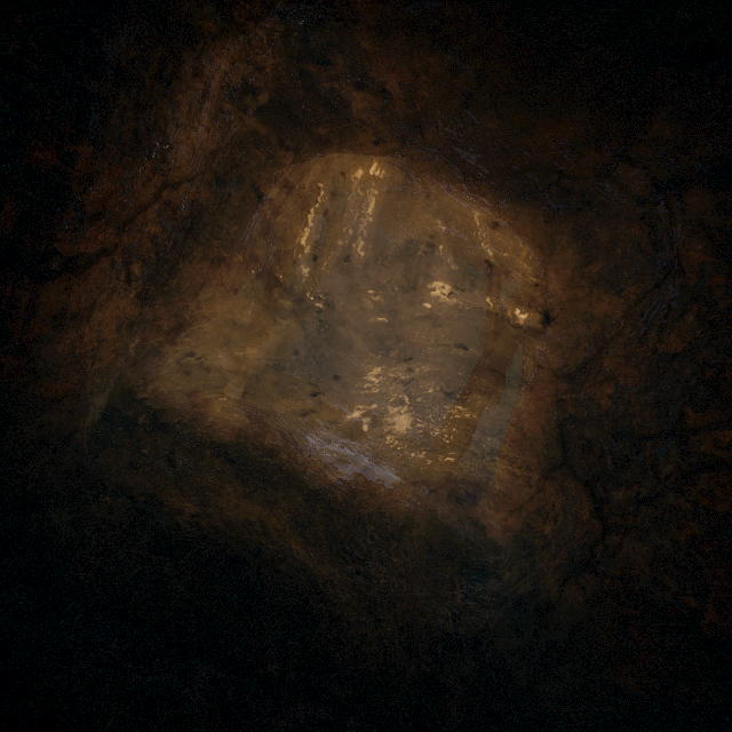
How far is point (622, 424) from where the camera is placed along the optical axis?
12.0 feet

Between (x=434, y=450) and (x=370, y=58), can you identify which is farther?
(x=434, y=450)

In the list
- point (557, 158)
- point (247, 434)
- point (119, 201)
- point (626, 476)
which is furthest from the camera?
point (247, 434)

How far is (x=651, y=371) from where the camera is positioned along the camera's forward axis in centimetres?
347

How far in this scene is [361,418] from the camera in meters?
8.41

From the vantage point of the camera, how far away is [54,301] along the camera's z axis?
2.63 metres

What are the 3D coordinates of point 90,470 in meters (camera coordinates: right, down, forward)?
(-2.45, 0.93, 3.26)

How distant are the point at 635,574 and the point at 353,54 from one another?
5.07 m

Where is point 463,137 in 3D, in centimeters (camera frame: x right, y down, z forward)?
(105, -245, 394)

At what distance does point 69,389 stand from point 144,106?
2.29 meters

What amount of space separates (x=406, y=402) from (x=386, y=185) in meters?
7.11

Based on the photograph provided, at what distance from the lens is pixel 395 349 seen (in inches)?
456

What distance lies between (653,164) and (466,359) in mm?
8591

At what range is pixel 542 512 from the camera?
4.52 metres

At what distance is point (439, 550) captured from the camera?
460cm

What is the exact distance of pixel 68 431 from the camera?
2979 mm

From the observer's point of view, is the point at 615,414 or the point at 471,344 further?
the point at 471,344

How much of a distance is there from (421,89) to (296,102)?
1.57 m

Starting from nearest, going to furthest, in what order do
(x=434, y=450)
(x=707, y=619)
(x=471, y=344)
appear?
(x=707, y=619) → (x=434, y=450) → (x=471, y=344)

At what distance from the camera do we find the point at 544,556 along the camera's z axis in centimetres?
392

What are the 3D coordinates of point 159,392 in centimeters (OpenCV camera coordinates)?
(-306, 40, 542)

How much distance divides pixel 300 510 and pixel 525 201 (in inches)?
183

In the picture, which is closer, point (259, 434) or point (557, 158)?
point (557, 158)
